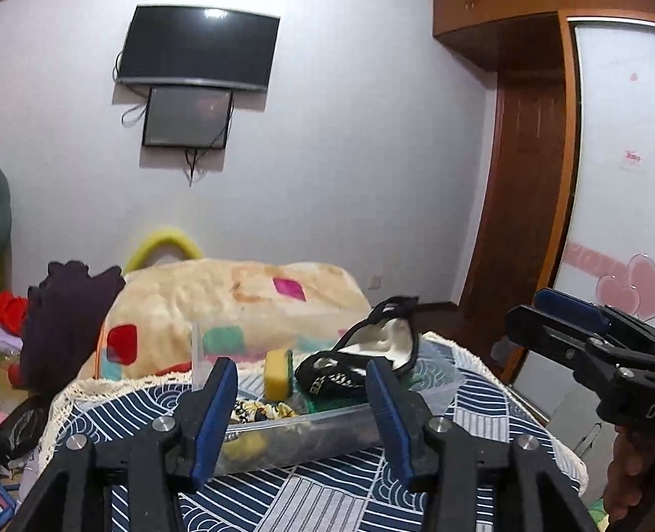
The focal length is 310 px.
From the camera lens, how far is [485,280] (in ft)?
7.05

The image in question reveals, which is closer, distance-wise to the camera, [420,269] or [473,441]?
[473,441]

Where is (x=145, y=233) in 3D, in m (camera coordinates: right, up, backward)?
(-0.874, 0.170, -1.318)

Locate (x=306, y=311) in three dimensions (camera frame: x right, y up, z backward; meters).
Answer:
(-0.053, -0.113, -0.766)

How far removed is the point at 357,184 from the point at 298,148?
15.95 inches

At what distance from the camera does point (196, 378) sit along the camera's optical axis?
23.4cm

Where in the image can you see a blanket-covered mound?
(227, 313)

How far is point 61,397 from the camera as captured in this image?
0.790 feet

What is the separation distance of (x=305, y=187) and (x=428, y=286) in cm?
125.8

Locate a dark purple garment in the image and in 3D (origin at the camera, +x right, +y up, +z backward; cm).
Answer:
(65, 324), at (-55.7, -11.5, -48.2)

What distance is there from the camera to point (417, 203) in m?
1.98

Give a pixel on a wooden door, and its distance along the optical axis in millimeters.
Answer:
[520,187], 1845 millimeters

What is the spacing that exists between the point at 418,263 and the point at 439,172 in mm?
665

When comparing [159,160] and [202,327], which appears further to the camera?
[159,160]

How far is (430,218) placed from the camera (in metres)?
2.07

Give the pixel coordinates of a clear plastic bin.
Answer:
(303, 427)

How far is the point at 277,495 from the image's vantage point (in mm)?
206

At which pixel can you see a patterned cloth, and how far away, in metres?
(252, 409), 0.221 metres

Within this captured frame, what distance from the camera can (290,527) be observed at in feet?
0.59

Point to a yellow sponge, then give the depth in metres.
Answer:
[279, 368], 0.310 metres

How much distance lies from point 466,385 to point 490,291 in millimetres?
2035

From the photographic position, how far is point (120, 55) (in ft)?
3.13
